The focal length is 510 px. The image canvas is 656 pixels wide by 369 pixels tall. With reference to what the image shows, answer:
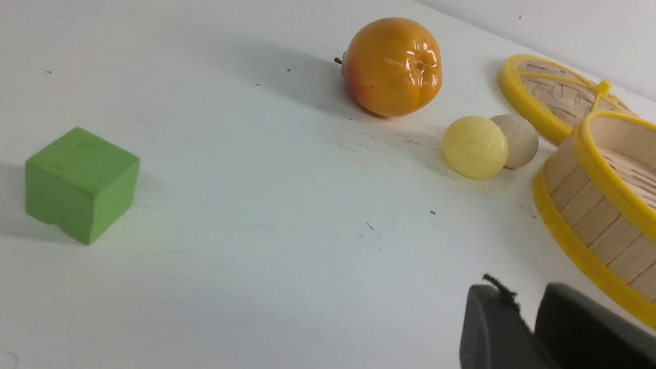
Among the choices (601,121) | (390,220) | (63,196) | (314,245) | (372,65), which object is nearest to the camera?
(63,196)

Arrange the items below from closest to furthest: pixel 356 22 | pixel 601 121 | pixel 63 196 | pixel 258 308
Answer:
pixel 63 196 < pixel 258 308 < pixel 601 121 < pixel 356 22

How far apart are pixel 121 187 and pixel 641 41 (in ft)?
2.652

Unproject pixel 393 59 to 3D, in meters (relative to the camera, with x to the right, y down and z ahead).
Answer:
(0.050, -0.094, 0.389)

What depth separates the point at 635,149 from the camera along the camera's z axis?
1.659 feet

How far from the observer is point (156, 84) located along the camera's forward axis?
0.346 m

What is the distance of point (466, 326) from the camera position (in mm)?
113

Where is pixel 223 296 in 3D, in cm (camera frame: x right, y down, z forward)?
(-5.0, 5.3, 24.2)

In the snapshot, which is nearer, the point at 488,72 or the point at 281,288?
the point at 281,288

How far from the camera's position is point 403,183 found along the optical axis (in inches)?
14.74

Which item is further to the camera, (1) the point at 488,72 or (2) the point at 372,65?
(1) the point at 488,72

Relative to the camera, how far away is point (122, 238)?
24.5 cm

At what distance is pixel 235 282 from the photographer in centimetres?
25.0

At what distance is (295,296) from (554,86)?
1.514 feet

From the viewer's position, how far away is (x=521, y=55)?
0.663 meters

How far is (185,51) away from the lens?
1.288ft

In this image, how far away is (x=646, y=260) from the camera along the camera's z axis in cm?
35.0

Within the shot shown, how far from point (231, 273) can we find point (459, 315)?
0.441ft

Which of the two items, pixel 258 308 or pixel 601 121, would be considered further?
pixel 601 121

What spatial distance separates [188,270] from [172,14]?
0.869ft

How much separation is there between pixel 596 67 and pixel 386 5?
0.370 metres

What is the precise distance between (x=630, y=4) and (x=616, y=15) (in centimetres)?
2.2

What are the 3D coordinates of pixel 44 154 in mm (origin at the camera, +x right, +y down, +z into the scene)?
(-122, -13, 221)
